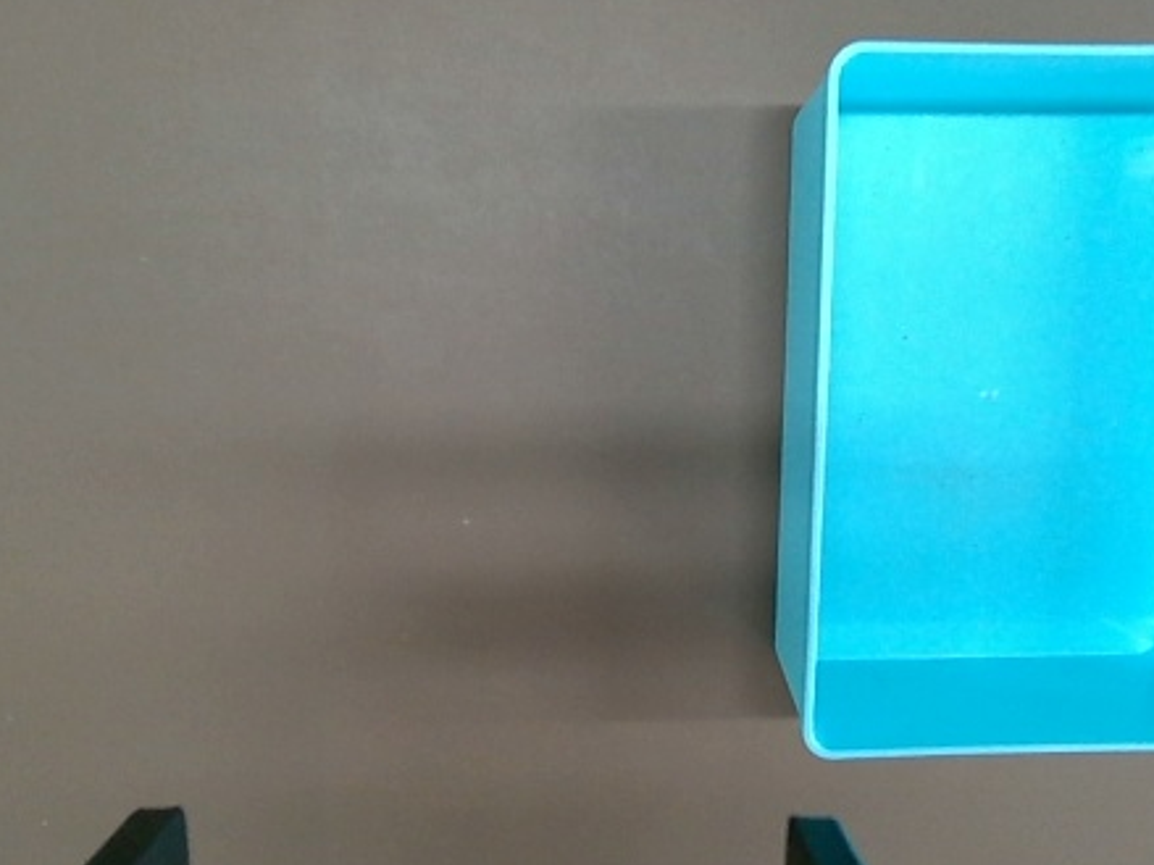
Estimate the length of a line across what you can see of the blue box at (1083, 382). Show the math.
Physical span ≈ 32.4 cm
Edges: (1071, 748), (1094, 49)
Span in the image = √((1094 − 1071)² + (748 − 49)²) = 699 px
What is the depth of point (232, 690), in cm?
57.3
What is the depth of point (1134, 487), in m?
0.567
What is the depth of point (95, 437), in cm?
54.7
